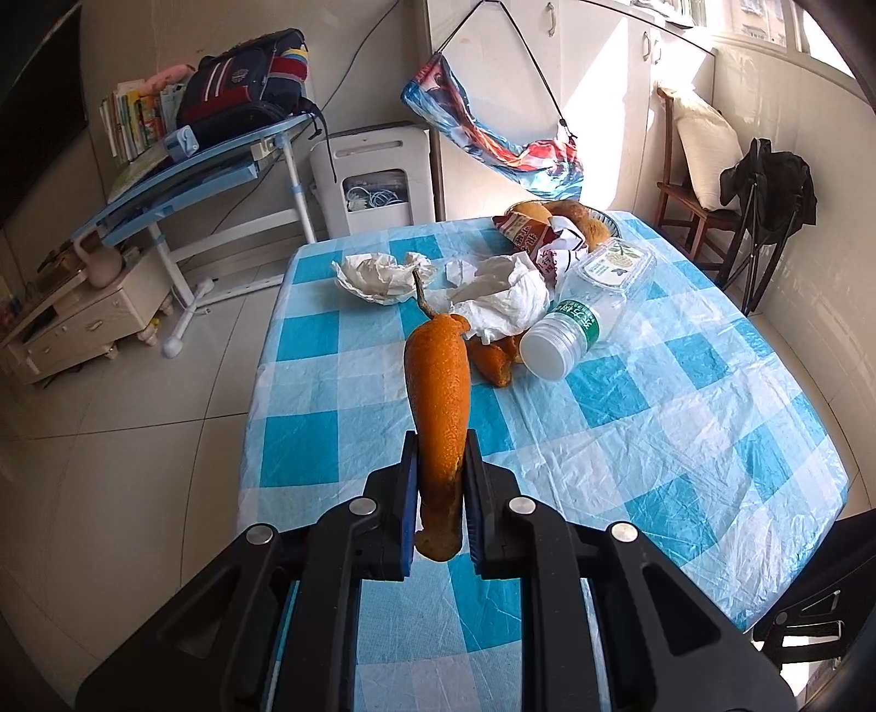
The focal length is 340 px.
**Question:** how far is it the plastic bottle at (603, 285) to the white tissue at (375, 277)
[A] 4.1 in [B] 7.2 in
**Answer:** B

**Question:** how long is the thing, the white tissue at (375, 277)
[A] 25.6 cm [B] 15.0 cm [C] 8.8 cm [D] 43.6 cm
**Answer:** C

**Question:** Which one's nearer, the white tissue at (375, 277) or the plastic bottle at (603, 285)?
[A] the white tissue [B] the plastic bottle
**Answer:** B

